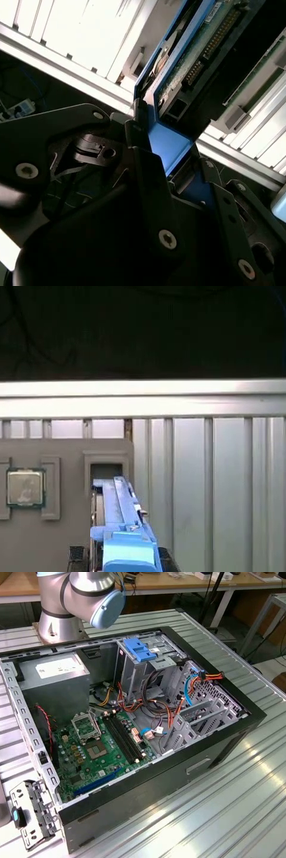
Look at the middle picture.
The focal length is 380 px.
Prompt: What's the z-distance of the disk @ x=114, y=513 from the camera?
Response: 0.187 m.

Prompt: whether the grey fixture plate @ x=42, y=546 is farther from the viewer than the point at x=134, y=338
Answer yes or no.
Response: No.

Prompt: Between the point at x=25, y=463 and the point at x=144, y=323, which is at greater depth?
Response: The point at x=144, y=323.

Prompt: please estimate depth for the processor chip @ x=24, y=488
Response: 0.345 m.

